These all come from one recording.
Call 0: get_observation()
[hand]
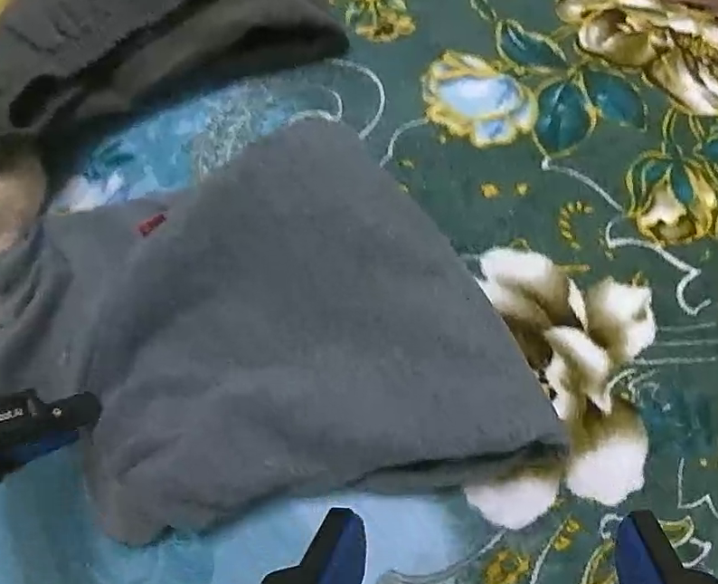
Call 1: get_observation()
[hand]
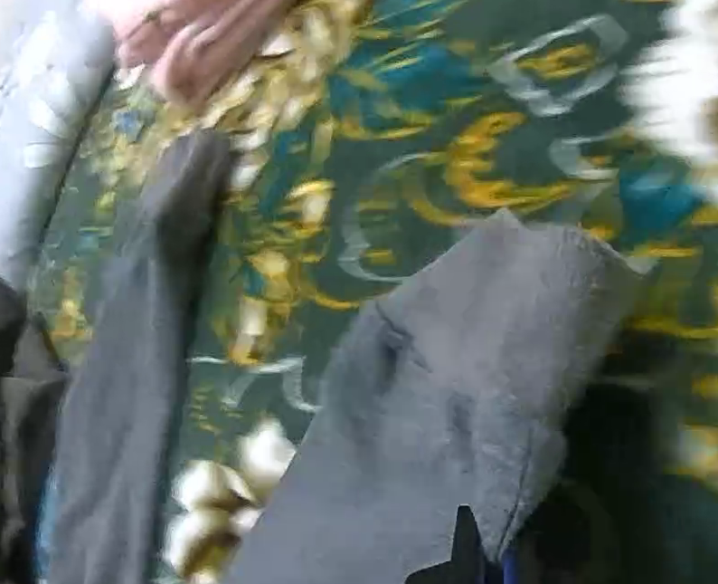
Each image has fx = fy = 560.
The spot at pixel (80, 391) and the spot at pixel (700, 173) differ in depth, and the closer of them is the spot at pixel (700, 173).
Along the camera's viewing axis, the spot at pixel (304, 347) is 0.277 m out.
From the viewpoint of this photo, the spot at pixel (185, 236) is 0.348 m away.
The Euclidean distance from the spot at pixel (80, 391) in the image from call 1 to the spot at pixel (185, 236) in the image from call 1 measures 0.162 m.
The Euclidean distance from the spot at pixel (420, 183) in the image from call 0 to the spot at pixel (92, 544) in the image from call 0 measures 0.342 m.
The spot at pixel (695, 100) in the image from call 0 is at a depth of 0.324 m.
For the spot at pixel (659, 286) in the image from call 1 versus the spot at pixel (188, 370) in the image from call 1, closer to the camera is the spot at pixel (659, 286) in the image from call 1.
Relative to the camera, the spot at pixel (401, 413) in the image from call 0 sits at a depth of 0.306 m.
